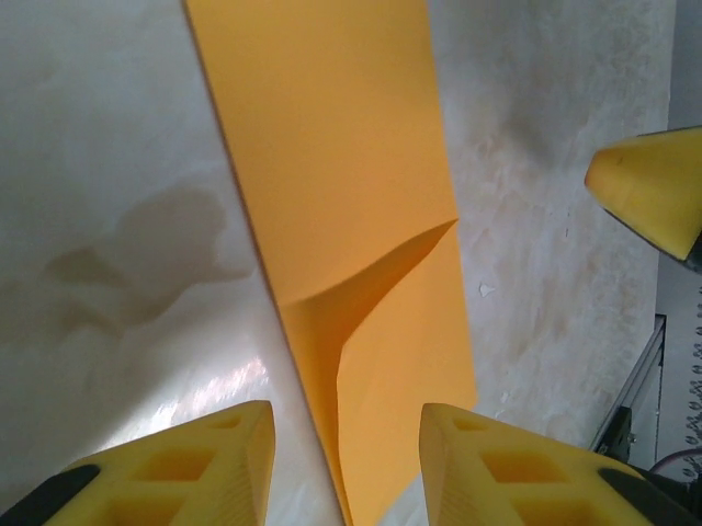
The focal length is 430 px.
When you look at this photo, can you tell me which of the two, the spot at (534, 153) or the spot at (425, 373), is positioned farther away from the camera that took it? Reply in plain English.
Comparing the spot at (425, 373) and the spot at (534, 153), the more distant object is the spot at (534, 153).
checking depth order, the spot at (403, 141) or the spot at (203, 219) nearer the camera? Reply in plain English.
In the depth comparison of the spot at (403, 141) and the spot at (203, 219), the closer one is the spot at (203, 219).
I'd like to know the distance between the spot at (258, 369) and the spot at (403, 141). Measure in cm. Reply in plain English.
The spot at (258, 369) and the spot at (403, 141) are 9.4 centimeters apart.
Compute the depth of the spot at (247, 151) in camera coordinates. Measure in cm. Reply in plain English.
The spot at (247, 151) sits 11.2 centimeters from the camera.
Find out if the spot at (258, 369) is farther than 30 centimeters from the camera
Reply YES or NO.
NO
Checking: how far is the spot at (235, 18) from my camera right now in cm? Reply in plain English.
The spot at (235, 18) lies at roughly 10.6 centimeters from the camera.
